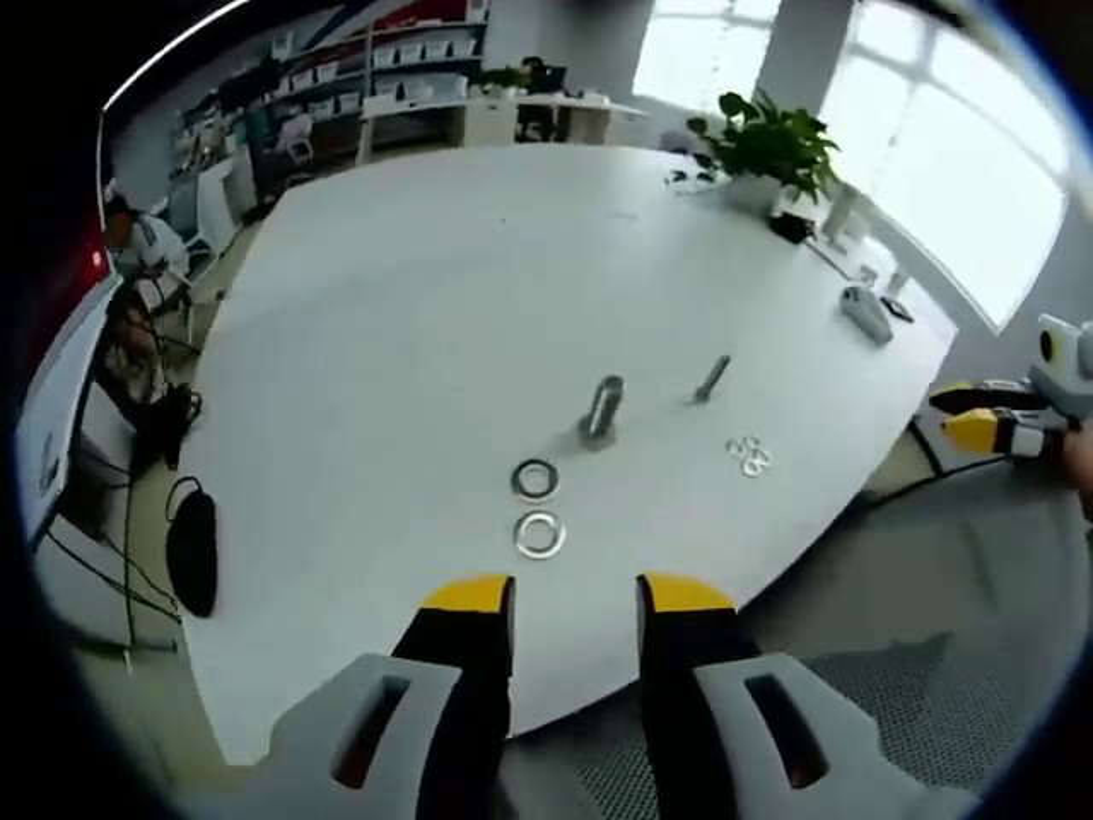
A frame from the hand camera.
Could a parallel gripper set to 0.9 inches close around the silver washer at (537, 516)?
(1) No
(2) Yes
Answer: (1) No
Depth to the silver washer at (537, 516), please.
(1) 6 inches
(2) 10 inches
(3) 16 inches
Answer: (2) 10 inches
